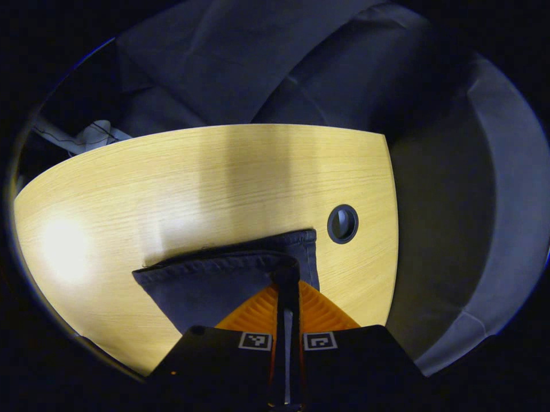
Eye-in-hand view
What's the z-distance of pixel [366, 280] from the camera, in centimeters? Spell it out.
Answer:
Twenty-six centimetres
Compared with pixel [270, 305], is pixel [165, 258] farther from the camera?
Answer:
Yes
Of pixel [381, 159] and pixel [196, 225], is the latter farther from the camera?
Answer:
No
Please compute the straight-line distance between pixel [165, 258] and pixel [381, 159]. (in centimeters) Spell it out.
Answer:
Thirty-four centimetres
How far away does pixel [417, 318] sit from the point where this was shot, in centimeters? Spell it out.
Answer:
Twenty-one centimetres
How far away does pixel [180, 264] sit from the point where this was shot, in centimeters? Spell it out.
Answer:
Fourteen centimetres
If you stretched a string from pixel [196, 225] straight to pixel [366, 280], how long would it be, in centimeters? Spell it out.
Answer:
Twenty-seven centimetres
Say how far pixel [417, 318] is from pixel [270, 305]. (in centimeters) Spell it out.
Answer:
Thirty-six centimetres
